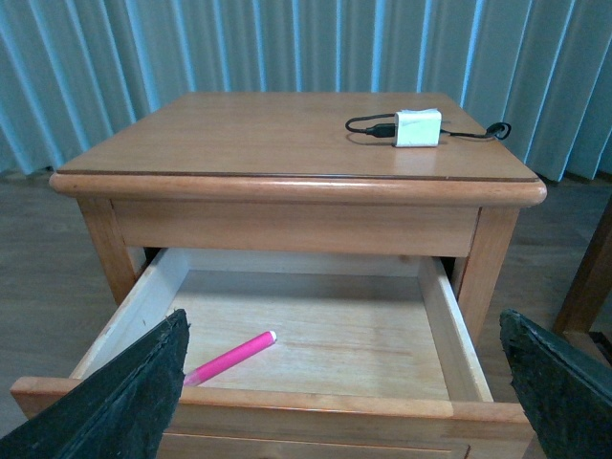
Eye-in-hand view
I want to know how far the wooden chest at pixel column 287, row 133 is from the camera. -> Around 47.4 centimetres.
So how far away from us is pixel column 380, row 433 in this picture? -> Around 26.1 centimetres.
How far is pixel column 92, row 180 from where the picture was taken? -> I'd say 36.8 centimetres.
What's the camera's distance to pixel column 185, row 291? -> The camera is 51.7 centimetres from pixel column 185, row 291.
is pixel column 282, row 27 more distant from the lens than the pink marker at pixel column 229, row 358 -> yep
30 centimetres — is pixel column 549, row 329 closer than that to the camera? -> nope
